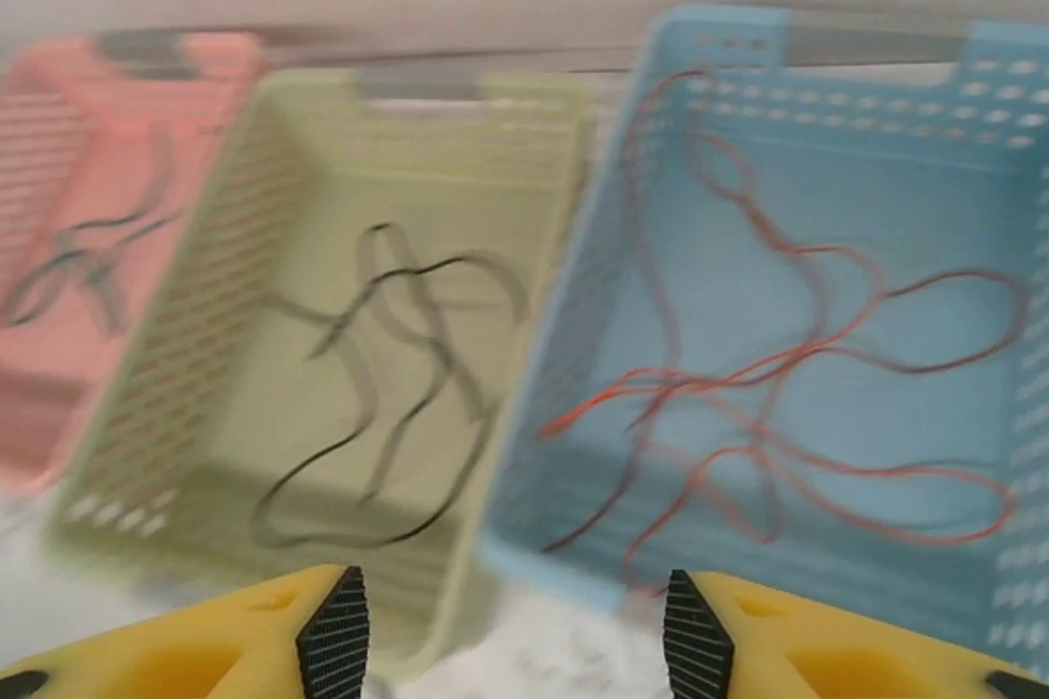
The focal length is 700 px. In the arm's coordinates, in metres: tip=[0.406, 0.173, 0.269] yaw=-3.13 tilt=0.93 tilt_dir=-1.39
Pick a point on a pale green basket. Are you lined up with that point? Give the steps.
Pale green basket: pixel (215, 403)
Where the gripper would land if lowered straight down: (645, 656)
Gap right in the picture ≈ -0.240 m
Gap up in the picture ≈ 0.139 m
Picture right, in the arm's axes = (cos(yaw), sin(yaw)) = (cos(-3.13), sin(-3.13)) = (-1.000, -0.012)
Picture up, in the arm's axes = (-sin(yaw), cos(yaw)) = (0.012, -1.000)
Move = gap right · picture right + gap up · picture up = -0.240 · (-1.000, -0.012) + 0.139 · (0.012, -1.000) = (0.242, -0.136) m
Target = tip + move = (0.406, 0.173) + (0.242, -0.136) = (0.648, 0.037) m
Distance to move = √(0.242² + (-0.136)²) = 0.278 m
Lined up (within 0.02 m)? 0.278 ≥ 0.02, so no
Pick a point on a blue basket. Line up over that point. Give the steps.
Blue basket: pixel (952, 172)
Where the gripper would land if lowered straight down: (645, 656)
Gap right in the picture ≈ 0.183 m
Gap up in the picture ≈ 0.234 m
Picture right, in the arm's axes = (cos(yaw), sin(yaw)) = (cos(-3.13), sin(-3.13)) = (-1.000, -0.012)
Picture up, in the arm's axes = (-sin(yaw), cos(yaw)) = (0.012, -1.000)
Move = gap right · picture right + gap up · picture up = 0.183 · (-1.000, -0.012) + 0.234 · (0.012, -1.000) = (-0.180, -0.236) m
Target = tip + move = (0.406, 0.173) + (-0.180, -0.236) = (0.226, -0.063) m
Distance to move = √((-0.180)² + (-0.236)²) = 0.297 m
Lined up before the move (within 0.02 m)? 0.297 ≥ 0.02, so no
